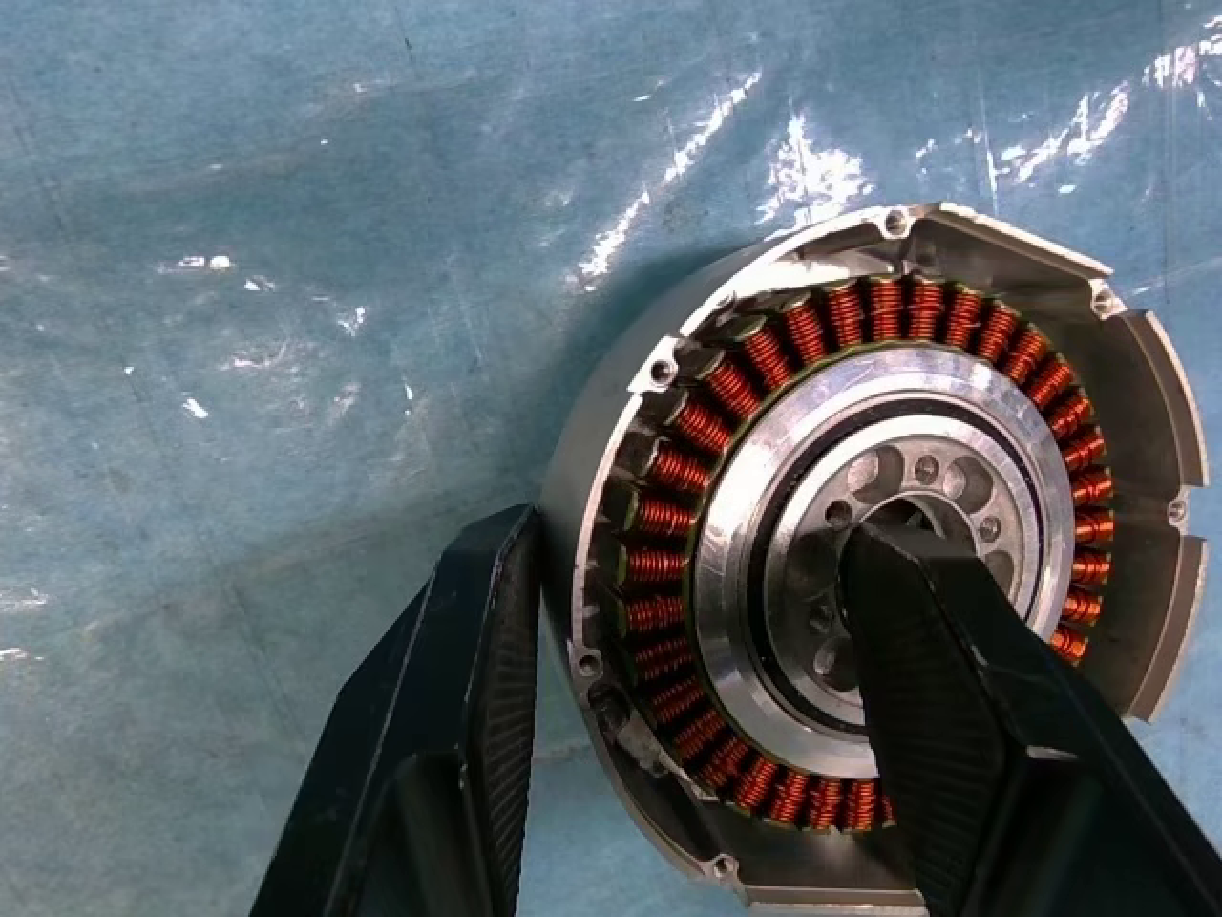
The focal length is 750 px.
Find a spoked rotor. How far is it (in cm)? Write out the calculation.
Pixel: (776, 411)
Endpoints: (638, 708), (1056, 351)
Apparent size = sqrt((1056 - 638)^2 + (708 - 351)^2) = 550 px
Actual size: about 7.6 cm
Depth = focal length * actual size / apparent size = 750 * 7.6 / 550 = 10.4 cm
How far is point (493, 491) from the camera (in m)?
0.11
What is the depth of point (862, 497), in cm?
9.9
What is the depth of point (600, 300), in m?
0.11
